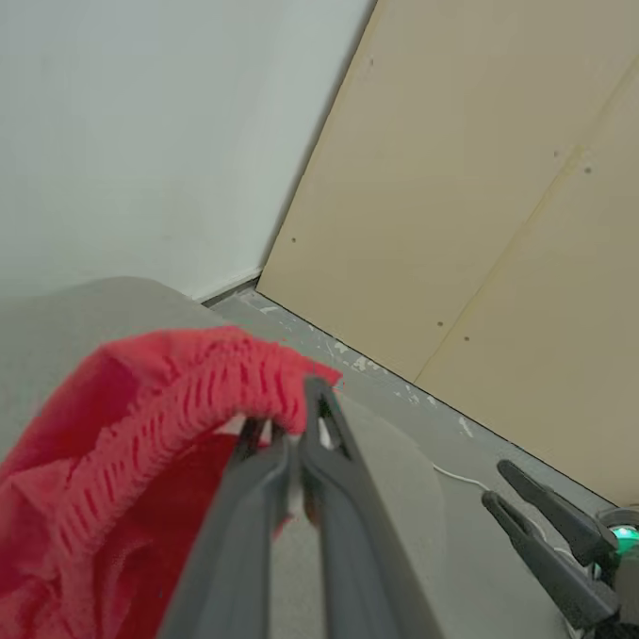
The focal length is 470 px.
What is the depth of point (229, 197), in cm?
104.9
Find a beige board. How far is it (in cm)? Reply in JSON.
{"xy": [485, 71], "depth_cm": 104.2}
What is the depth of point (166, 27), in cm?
62.9
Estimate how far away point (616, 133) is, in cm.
89.4
